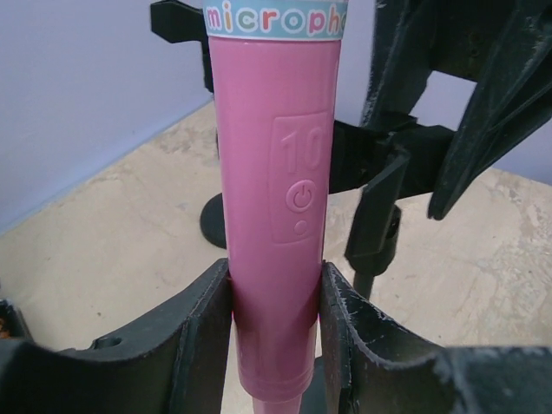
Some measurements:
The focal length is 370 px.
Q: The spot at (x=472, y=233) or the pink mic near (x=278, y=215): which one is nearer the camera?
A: the pink mic near (x=278, y=215)
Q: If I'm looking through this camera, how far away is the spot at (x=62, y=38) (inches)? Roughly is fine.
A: 22 inches
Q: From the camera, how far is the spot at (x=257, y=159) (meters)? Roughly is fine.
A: 0.10 meters
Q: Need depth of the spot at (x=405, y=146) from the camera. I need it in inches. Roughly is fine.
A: 6 inches
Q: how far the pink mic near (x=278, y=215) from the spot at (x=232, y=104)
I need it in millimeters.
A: 33 millimeters
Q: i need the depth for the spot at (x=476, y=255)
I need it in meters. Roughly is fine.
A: 0.47 meters
